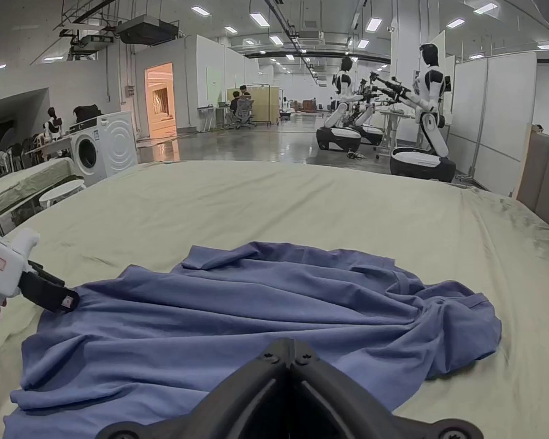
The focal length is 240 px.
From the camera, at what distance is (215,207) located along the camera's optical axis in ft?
1.932

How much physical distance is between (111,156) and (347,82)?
3389 mm

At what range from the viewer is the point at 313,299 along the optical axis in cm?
26.4

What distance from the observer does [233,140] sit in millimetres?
5178

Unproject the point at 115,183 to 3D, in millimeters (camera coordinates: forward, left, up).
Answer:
(883, 677, 166)

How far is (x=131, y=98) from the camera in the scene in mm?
6440

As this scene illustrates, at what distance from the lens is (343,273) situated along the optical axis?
12.89 inches

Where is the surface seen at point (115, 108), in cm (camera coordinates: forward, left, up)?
(610.3, 505.1, 362.3)

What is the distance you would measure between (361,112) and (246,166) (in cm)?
459.1

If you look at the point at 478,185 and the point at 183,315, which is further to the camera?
the point at 478,185

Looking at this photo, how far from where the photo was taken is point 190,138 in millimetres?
6008

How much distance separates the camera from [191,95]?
6.560 metres

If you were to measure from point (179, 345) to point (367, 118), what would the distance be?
17.521ft

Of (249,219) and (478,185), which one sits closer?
(249,219)

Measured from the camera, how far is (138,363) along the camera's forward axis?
197mm

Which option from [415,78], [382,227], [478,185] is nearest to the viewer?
[382,227]

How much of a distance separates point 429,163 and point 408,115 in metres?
1.386

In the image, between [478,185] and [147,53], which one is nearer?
[478,185]

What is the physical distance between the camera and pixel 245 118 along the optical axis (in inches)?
284.08

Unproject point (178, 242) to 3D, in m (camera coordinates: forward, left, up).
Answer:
(0.444, 0.187, -0.042)

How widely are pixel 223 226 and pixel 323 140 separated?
3628 mm

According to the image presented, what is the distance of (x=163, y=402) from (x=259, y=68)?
360.26 inches

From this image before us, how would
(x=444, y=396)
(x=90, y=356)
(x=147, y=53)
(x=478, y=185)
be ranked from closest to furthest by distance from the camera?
(x=444, y=396) < (x=90, y=356) < (x=478, y=185) < (x=147, y=53)
